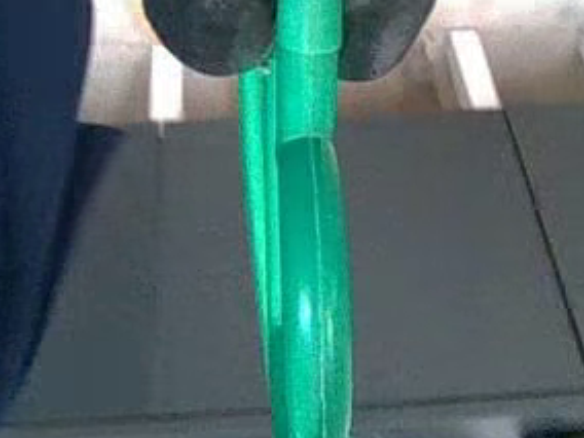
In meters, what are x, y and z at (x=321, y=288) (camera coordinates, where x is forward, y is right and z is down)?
(0.078, 0.003, 0.006)

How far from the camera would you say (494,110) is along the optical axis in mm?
935

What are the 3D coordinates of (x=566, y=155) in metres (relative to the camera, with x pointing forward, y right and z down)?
(0.891, 0.297, -0.070)

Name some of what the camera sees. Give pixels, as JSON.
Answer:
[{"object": "green hanger", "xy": [309, 233]}]

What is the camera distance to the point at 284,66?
78mm

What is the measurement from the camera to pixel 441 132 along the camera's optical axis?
2.988ft

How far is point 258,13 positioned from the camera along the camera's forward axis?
0.074 metres

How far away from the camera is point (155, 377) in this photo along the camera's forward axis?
72.0 centimetres

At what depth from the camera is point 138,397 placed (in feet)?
2.328

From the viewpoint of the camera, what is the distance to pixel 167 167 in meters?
0.867

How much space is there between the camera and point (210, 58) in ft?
0.265
